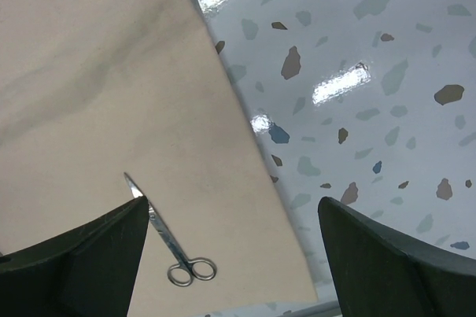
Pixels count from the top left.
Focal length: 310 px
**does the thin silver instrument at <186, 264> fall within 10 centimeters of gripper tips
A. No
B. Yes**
A

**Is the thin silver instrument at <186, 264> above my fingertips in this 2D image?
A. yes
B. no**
B

